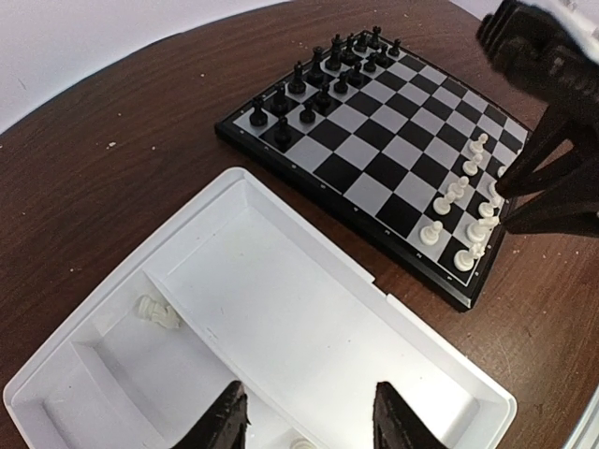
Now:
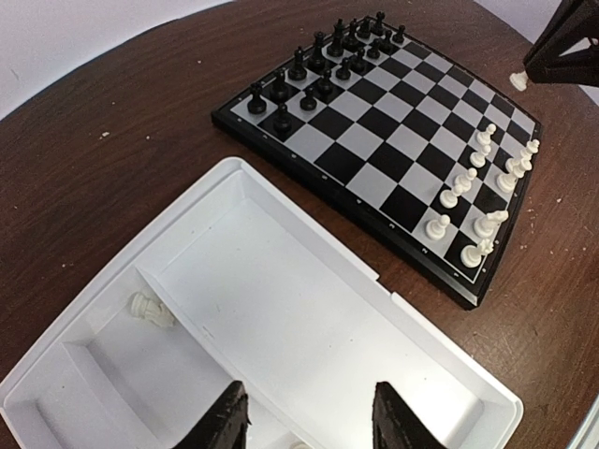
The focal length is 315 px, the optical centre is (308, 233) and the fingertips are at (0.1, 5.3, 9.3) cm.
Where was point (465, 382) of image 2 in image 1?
[460, 381]
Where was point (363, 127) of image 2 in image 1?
[360, 138]
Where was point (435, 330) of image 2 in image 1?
[431, 331]
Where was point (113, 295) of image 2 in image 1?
[121, 297]
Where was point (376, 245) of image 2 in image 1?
[373, 250]
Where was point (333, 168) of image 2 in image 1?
[331, 178]
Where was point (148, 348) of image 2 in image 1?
[154, 349]
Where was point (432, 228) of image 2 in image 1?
[426, 234]
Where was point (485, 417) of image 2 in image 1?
[480, 416]
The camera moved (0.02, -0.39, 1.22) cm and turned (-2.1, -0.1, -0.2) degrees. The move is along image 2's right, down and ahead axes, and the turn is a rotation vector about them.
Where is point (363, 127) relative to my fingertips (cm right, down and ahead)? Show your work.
Same point in image 1: (360, 138)
Lens distortion: small
Corrected for the turn = (360, 138) rotated by (2.1, 0.1, 0.2) degrees = (362, 125)
Parallax in y = 125 - 127 = -2 px, too small to triangulate
Depth by eye ≈ 27.1 cm
Right of the camera ≈ 5.0 cm
Down from the camera ≈ -9.6 cm
From the fingertips = (right, down, depth) - fingertips = (5.0, -9.6, 27.1) - (0.1, 5.3, 9.3) = (4.9, -14.9, 17.8) cm
If I closed now, would that point be between the fingertips? no
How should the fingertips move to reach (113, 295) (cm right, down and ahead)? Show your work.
Same point in image 1: (121, 297)
Lens distortion: too large to triangulate
Depth by eye ≈ 18.5 cm
Right of the camera ≈ -13.3 cm
Down from the camera ≈ 4.2 cm
From the fingertips = (right, down, depth) - fingertips = (-13.3, 4.2, 18.5) - (0.1, 5.3, 9.3) = (-13.4, -1.1, 9.2) cm
If I closed now, would that point be between the fingertips? no
